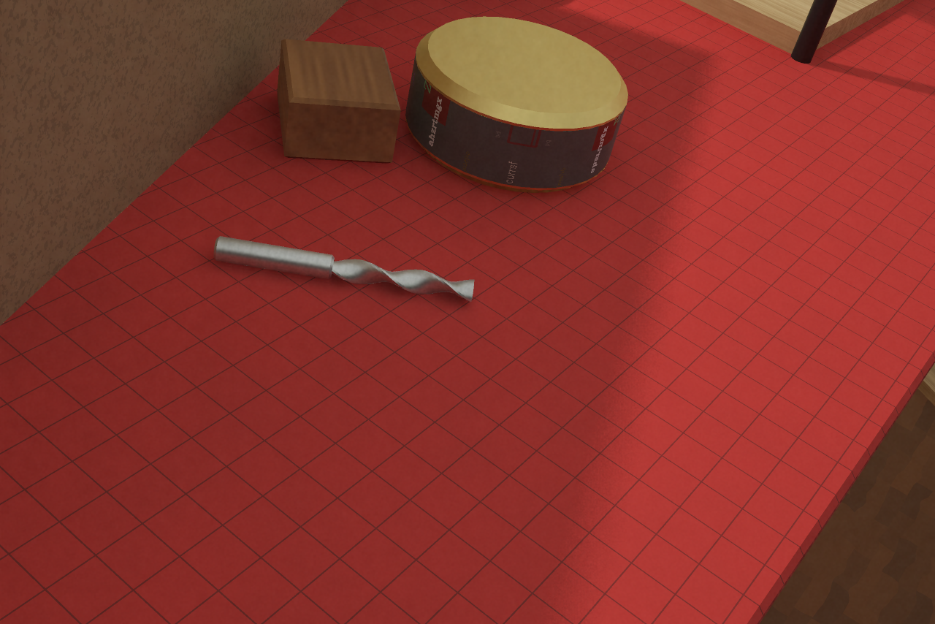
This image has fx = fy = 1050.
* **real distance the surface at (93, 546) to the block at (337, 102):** 189 mm
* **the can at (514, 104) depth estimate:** 383 mm
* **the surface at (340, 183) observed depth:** 385 mm
